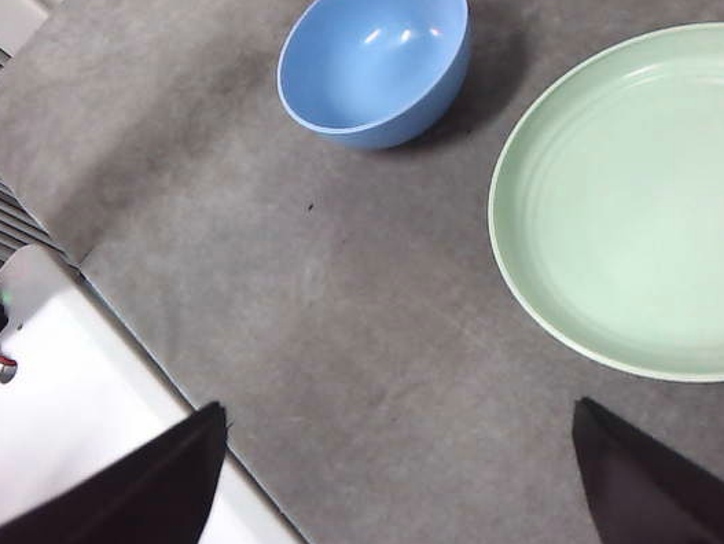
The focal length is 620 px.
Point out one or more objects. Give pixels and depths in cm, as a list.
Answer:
- plate (676, 199): 32.5 cm
- bowl (374, 48): 45.8 cm

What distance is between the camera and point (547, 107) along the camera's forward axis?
361mm

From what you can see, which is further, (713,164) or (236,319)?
(236,319)

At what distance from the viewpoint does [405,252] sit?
0.390m

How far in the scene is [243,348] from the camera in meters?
0.416

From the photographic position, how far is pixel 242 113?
509 mm

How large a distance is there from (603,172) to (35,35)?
65.1cm

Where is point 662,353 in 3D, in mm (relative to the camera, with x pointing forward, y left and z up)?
(299, -149, -40)

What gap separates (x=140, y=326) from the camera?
46.3 centimetres

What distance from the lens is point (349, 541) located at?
0.334 metres

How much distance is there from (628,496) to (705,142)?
0.296 m

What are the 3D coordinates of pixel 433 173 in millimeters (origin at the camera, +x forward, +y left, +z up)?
(404, -47, 65)

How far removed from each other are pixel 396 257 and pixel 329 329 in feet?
0.204

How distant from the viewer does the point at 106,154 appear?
0.565 metres

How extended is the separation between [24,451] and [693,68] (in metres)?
0.512

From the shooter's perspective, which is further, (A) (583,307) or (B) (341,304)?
(B) (341,304)

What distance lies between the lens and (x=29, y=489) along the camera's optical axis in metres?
0.448

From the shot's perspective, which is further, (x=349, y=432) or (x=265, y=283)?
(x=265, y=283)
